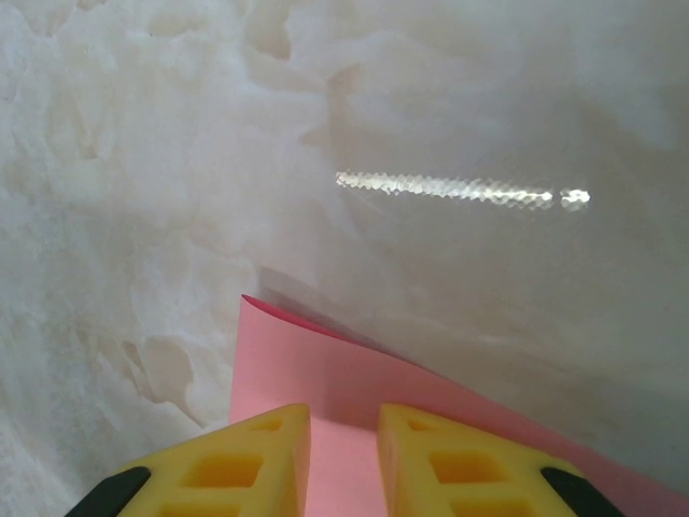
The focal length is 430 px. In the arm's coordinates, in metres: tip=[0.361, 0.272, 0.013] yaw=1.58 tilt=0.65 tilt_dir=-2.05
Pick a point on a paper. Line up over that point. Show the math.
Paper: at (291, 360)
Spot straight below the gripper: (354, 417)
Error right in the image ≈ -0.017 m
Error up in the image ≈ 0.010 m
Image right, in the arm's axes = (cos(yaw), sin(yaw)) = (cos(1.58), sin(1.58)) = (-0.009, 1.000)
Image up, in the arm's axes = (-sin(yaw), cos(yaw)) = (-1.000, -0.009)
Move = error right × image right + error up × image up = -0.017 × (-0.009, 1.000) + 0.010 × (-1.000, -0.009) = (-0.010, -0.017) m
Goal = tip + move = (0.361, 0.272) + (-0.010, -0.017) = (0.351, 0.255) m
Length of the move = √((-0.010)² + (-0.017)²) = 0.01972 m
Lined up to begin with (within 0.02 m)? 0.01972 < 0.02, so yes
